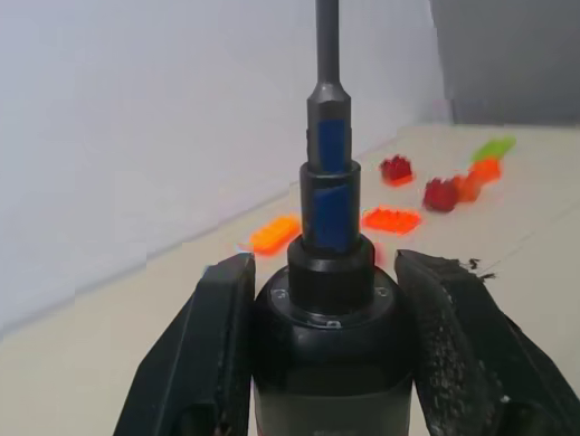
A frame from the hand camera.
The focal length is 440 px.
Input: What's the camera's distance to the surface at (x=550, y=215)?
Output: 41.5 centimeters
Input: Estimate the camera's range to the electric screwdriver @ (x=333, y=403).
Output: 7.7 centimeters
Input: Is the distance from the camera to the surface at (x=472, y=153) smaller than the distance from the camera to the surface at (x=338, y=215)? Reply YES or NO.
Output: NO
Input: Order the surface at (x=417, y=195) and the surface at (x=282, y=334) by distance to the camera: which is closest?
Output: the surface at (x=282, y=334)
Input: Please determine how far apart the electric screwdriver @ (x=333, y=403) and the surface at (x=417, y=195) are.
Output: 49.4 centimeters
